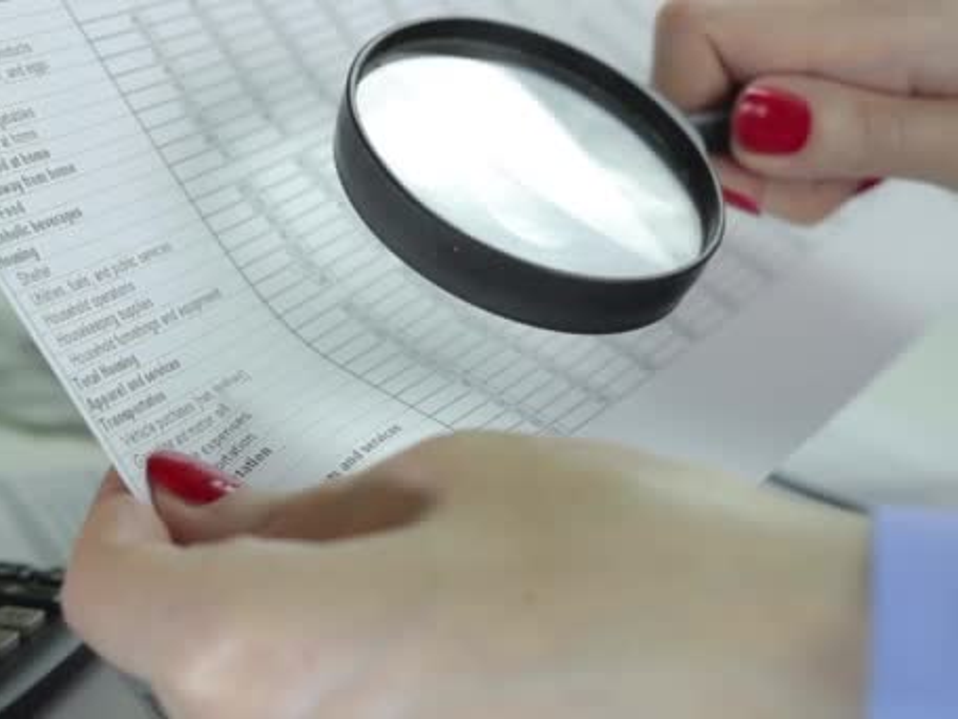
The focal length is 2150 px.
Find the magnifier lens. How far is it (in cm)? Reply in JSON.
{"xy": [528, 165], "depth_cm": 43.8}
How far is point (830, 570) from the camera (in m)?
0.32
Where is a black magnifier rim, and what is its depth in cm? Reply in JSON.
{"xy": [486, 261], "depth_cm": 38.9}
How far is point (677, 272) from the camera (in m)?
0.41
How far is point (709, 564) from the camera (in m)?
0.32
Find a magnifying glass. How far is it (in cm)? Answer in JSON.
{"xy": [530, 175], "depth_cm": 43.6}
